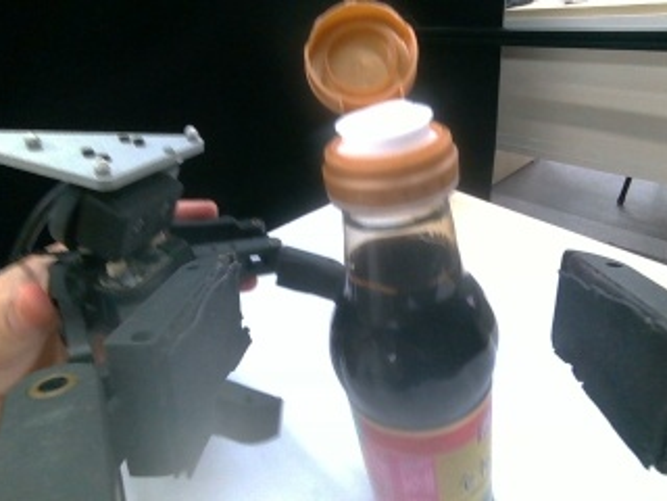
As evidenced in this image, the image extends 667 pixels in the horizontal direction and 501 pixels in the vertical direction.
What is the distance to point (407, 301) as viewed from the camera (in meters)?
0.142

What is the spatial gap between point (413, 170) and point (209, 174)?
3.419 ft

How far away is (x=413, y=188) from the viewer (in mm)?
120

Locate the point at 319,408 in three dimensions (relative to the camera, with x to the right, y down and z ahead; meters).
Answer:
(-0.010, 0.119, 0.342)

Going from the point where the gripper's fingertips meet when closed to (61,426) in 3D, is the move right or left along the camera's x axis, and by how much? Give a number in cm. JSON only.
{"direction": "left", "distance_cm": 4.7}

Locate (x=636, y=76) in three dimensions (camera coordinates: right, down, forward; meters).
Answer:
(0.838, -0.481, 1.197)

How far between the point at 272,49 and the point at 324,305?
2.672 ft

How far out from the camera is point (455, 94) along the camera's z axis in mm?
1288

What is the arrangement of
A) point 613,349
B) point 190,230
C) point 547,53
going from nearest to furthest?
point 613,349, point 190,230, point 547,53

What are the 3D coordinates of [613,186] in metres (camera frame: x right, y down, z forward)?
(1.119, -0.254, 1.739)

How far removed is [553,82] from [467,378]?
1.514 m

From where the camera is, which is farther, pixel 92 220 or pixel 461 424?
pixel 92 220

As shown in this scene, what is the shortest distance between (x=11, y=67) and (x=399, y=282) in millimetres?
973

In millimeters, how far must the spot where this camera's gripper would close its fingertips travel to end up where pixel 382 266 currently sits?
25

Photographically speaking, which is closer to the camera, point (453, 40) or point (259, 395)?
point (259, 395)

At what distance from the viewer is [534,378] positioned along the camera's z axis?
1.065ft

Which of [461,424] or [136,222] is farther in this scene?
[136,222]

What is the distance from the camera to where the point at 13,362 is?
0.196 m

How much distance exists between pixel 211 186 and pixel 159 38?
0.334 m

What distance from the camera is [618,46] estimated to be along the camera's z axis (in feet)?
2.914

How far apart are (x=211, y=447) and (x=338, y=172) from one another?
0.278m

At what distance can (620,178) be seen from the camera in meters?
1.785

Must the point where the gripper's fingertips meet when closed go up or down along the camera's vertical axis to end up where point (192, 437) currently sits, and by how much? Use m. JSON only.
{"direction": "down", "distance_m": 0.025}

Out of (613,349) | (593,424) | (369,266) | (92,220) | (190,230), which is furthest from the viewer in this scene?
(593,424)

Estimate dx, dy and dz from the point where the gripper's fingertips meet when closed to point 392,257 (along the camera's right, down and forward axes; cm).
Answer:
(0.3, -0.4, 2.2)

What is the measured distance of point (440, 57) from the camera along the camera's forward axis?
4.002ft

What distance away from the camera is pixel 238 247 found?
242 mm
